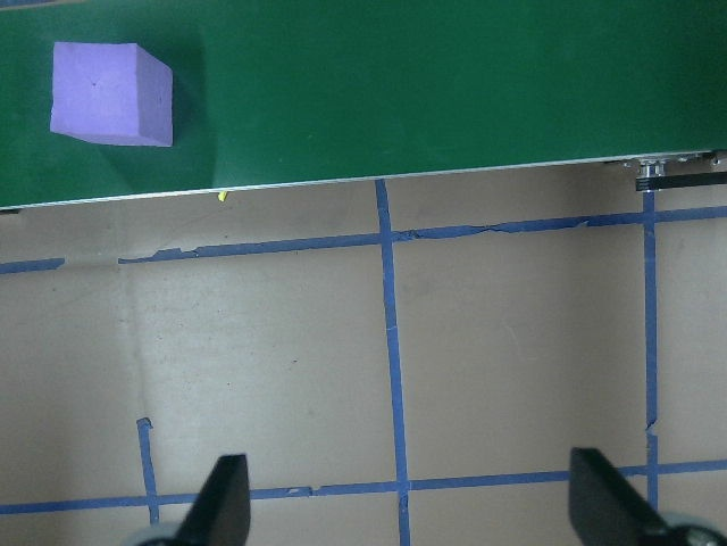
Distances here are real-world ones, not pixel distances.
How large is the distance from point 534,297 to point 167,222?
0.348 metres

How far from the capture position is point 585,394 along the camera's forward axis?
49.7 centimetres

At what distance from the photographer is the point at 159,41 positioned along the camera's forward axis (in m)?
0.396

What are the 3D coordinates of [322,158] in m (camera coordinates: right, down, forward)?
(-0.035, -0.086, 0.400)

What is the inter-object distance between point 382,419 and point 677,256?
0.312m

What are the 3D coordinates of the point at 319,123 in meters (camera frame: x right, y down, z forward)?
(-0.037, -0.113, 0.399)

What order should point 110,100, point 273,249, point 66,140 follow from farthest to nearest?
point 273,249 > point 66,140 > point 110,100

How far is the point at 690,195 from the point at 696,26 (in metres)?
0.148

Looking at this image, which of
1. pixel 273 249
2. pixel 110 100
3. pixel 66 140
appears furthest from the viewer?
pixel 273 249

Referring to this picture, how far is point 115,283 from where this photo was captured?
496 mm

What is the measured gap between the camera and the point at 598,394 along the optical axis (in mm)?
496

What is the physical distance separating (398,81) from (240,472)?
1.082 feet

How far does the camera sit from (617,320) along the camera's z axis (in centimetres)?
48.8

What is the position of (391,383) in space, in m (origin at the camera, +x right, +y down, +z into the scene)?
(0.022, 0.106, 0.500)

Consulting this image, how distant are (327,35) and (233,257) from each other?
212 millimetres

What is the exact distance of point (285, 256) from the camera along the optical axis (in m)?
0.489

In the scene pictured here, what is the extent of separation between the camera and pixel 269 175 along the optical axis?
0.402m

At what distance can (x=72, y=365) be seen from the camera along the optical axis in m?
0.506

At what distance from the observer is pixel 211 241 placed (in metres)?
0.489

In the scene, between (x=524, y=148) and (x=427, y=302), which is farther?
(x=427, y=302)

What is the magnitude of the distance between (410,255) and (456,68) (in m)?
0.167

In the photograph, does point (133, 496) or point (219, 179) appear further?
point (133, 496)

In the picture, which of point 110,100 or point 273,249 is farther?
point 273,249
